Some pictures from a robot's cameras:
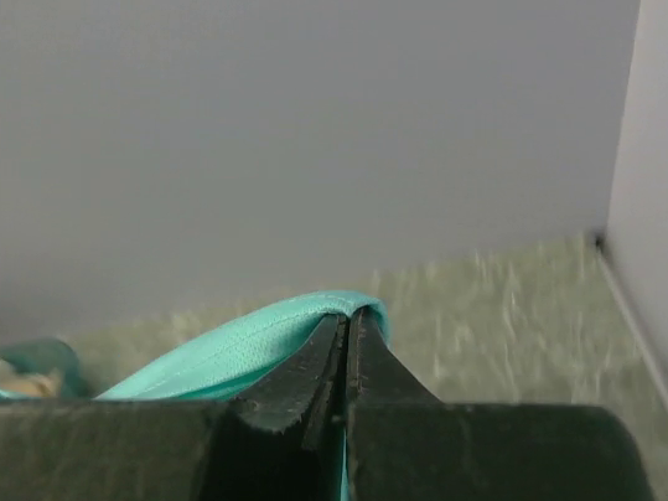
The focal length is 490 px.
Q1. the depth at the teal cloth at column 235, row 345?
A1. 139 millimetres

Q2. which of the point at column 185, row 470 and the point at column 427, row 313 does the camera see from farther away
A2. The point at column 427, row 313

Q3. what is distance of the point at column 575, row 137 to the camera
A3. 605 millimetres

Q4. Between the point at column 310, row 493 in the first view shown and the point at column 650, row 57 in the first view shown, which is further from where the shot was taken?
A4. The point at column 650, row 57 in the first view shown

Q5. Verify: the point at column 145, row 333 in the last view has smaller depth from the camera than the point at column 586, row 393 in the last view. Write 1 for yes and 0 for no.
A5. 0

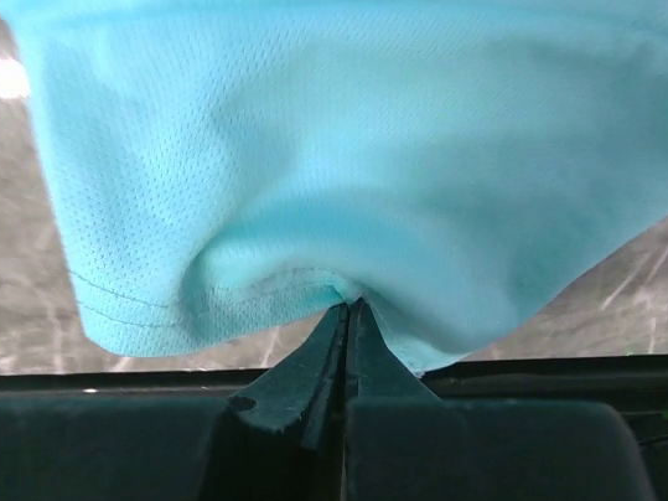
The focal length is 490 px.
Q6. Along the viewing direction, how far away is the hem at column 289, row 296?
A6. 141 millimetres

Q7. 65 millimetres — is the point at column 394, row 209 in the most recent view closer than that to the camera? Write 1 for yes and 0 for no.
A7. 0

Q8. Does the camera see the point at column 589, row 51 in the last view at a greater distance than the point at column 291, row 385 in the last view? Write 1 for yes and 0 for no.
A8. 1

